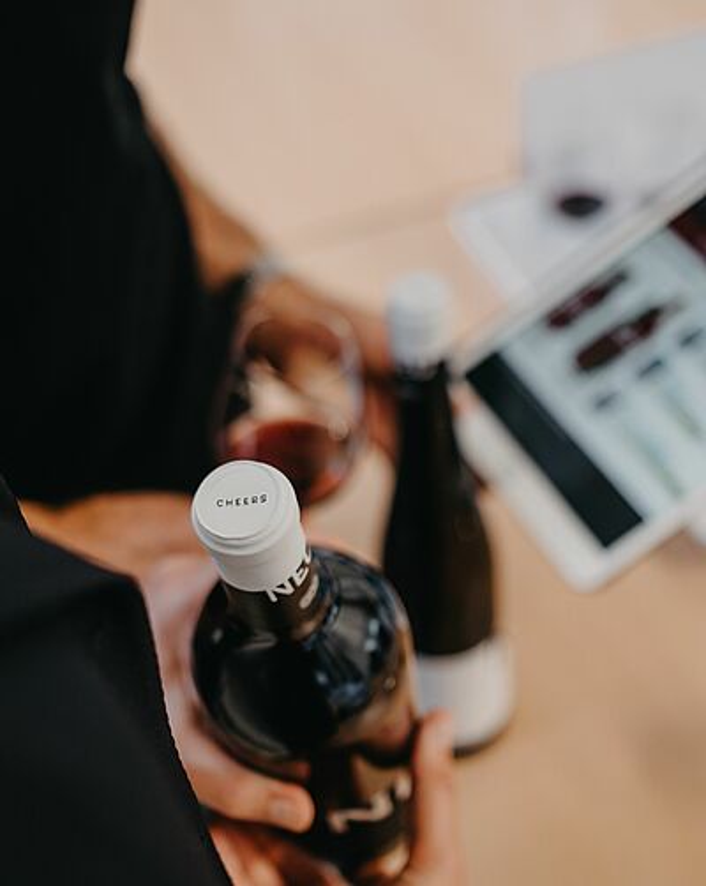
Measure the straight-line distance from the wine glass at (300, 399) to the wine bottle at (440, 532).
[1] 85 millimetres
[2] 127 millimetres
2
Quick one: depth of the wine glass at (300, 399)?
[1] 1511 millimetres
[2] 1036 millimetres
2
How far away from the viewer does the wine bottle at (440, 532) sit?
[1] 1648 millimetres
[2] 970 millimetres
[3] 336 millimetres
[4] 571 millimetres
2
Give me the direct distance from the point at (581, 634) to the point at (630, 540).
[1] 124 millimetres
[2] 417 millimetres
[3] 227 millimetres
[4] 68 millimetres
4
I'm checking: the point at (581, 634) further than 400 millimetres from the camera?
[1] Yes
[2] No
1
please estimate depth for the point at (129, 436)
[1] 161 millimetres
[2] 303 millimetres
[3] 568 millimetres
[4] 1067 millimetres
4
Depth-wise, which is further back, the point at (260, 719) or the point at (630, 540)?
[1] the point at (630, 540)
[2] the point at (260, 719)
1
